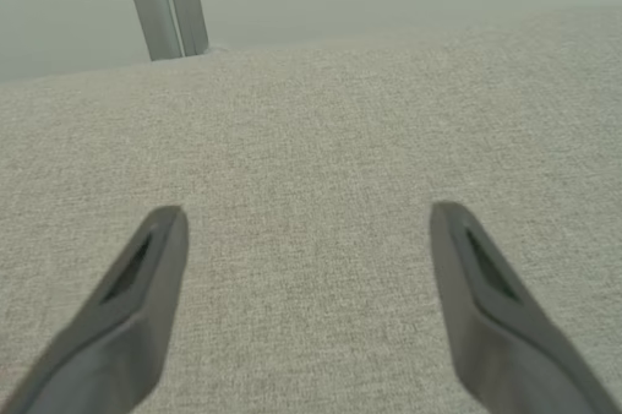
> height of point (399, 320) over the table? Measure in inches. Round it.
0 in
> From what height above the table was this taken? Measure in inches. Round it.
7 in
